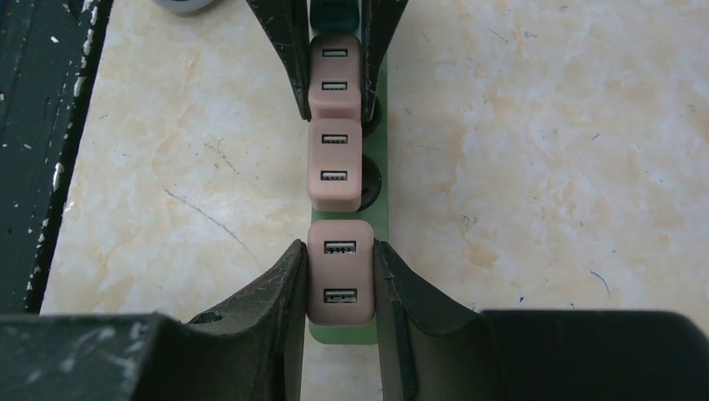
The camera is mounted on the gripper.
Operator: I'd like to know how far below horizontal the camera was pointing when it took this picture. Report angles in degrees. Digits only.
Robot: 79
